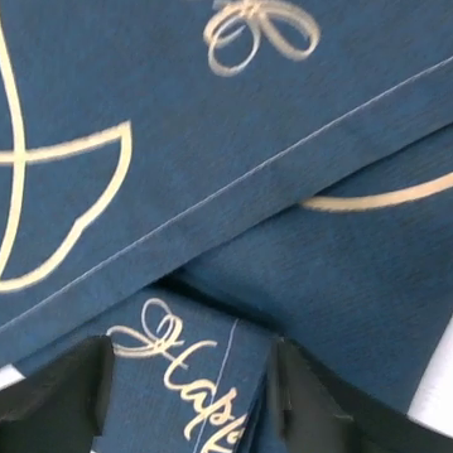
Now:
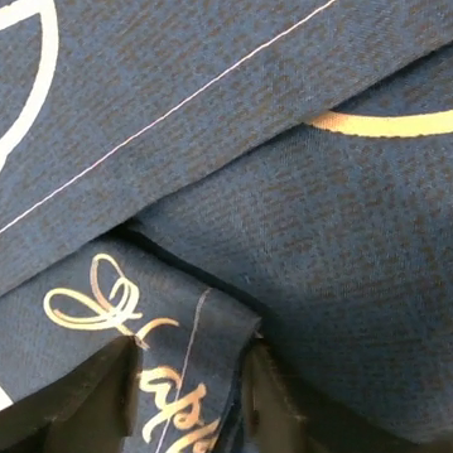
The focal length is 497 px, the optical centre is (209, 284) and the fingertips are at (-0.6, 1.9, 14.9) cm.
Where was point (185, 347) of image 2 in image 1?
[220, 362]
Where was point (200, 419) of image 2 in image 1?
[231, 415]
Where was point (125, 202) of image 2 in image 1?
[174, 258]
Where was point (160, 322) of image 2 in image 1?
[201, 345]
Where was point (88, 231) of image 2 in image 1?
[143, 280]
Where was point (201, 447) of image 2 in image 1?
[233, 436]
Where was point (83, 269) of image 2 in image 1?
[137, 311]
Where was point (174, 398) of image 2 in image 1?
[210, 402]
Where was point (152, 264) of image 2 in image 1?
[193, 303]
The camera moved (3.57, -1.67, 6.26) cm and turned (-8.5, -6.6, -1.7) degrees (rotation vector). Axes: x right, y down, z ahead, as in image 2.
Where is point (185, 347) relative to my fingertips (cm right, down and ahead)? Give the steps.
In image 1: (220, 362)
Lens distortion: small
Corrected for the turn = (220, 362) rotated by (8.5, 6.6, 1.7) degrees = (276, 289)
Shift in x = 276 - 185 = 91 px
Pixels from centre = 276 - 209 = 67 px
Depth = (focal length × move right - pixels from centre × move ahead) / shift = (497 × 3.57 - 67 × 6.26) / 91 = (1774.29 - 419.42) / 91 = 1354.87 / 91 = 14.9 cm
Right of the camera = (x - centre x) × depth / focal length = (185 - 209) × 14.9 / 497 = -0.7 cm
Down from the camera = (y - centre y) × depth / focal length = (347 - 284) × 14.9 / 497 = 1.9 cm
From the fingertips = (right, down, depth) - fingertips = (-0.7, 1.9, 14.9) - (-0.6, 1.9, 14.9) = (-0.1, 0.0, 0.0) cm
Between the fingers? yes
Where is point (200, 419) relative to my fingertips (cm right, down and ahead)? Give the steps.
In image 1: (231, 415)
Lens distortion: small
Corrected for the turn = (231, 415) rotated by (8.5, 6.6, 1.7) degrees = (285, 341)
Shift in x = 285 - 200 = 85 px
Pixels from centre = 285 - 209 = 76 px
Depth = (focal length × move right - pixels from centre × move ahead) / shift = (497 × 3.57 - 76 × 6.26) / 85 = (1774.29 - 475.76) / 85 = 1298.53 / 85 = 15.3 cm
Right of the camera = (x - centre x) × depth / focal length = (200 - 209) × 15.3 / 497 = -0.3 cm
Down from the camera = (y - centre y) × depth / focal length = (419 - 284) × 15.3 / 497 = 4.2 cm
From the fingertips = (right, down, depth) - fingertips = (-0.3, 4.2, 15.3) - (-0.6, 1.9, 14.9) = (0.3, 2.3, 0.4) cm
Between the fingers? maybe
